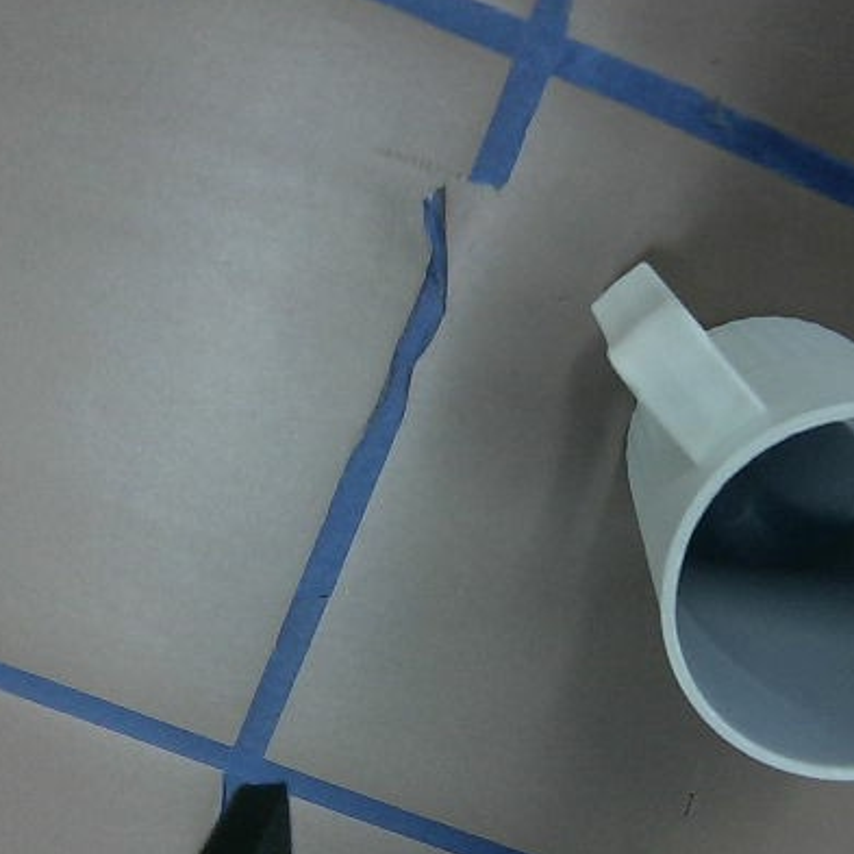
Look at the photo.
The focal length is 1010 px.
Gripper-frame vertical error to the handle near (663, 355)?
up 7.1 cm
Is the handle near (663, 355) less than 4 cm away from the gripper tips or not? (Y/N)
N
